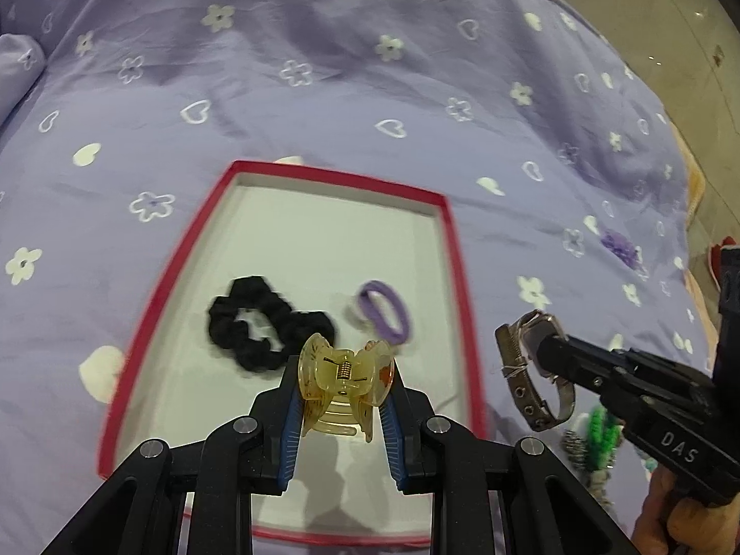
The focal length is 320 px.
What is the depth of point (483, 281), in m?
0.269
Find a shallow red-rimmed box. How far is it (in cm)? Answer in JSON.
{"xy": [384, 192], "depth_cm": 29.7}
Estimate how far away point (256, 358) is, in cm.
18.6
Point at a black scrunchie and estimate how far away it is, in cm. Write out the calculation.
Position in the image: (248, 292)
Endpoints: (246, 369), (286, 301)
Size in the image = sqrt((286 - 246)^2 + (369 - 301)^2) = 79 px
Real size ≈ 5.1 cm
Depth = focal length * real size / size in the image = 320 * 5.1 / 79 = 20.7 cm
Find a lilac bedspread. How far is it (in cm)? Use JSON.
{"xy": [421, 67], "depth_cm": 37.6}
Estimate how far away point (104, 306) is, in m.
0.182
